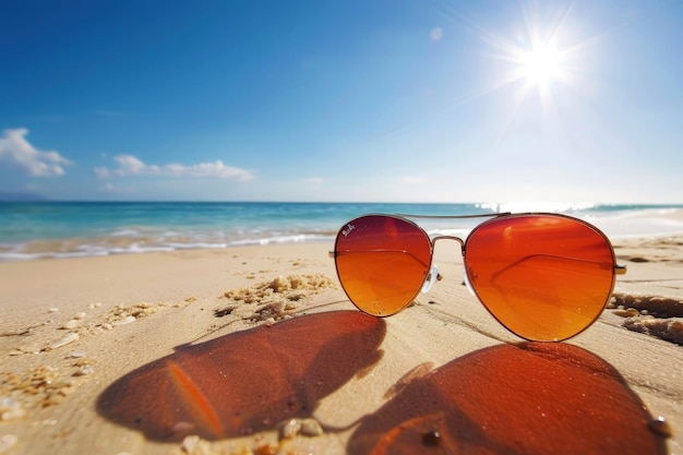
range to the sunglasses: 185 mm
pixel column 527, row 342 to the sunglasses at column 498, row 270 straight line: 35 mm
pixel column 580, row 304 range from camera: 162 mm
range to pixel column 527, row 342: 170 mm
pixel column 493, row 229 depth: 189 mm
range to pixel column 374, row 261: 205 mm
